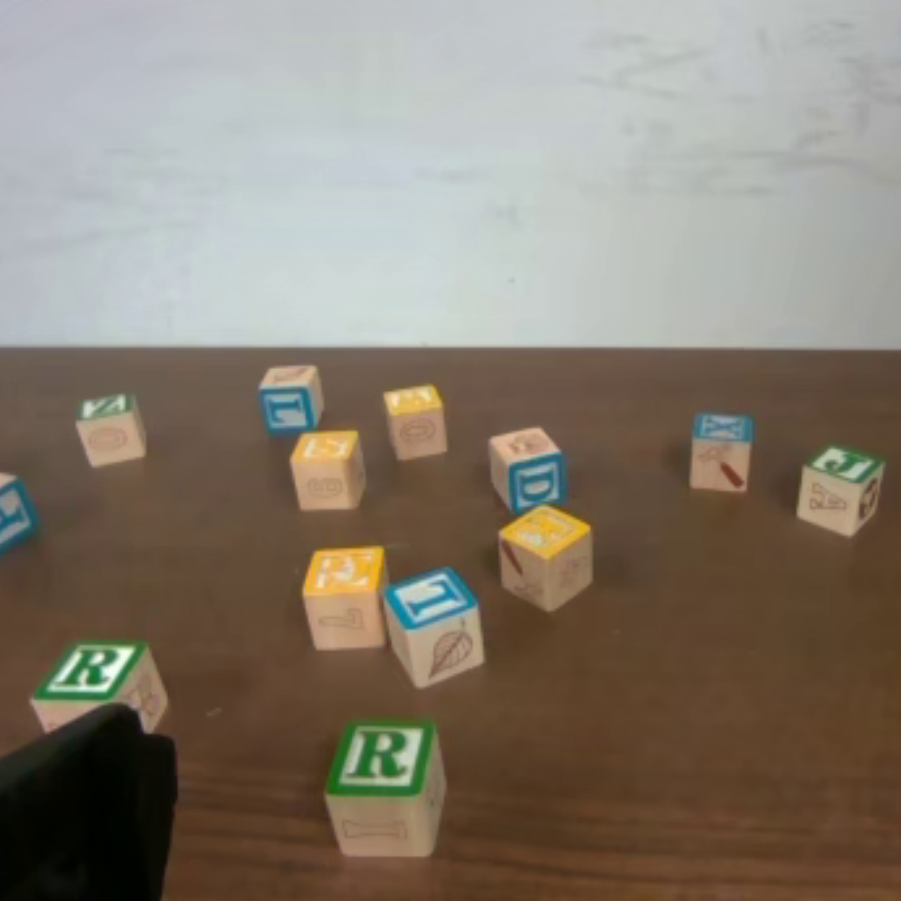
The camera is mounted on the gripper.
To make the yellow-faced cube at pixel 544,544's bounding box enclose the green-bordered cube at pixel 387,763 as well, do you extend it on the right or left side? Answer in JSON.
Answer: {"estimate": "left"}
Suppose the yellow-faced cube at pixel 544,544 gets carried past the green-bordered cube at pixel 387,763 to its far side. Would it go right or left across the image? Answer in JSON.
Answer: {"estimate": "left"}
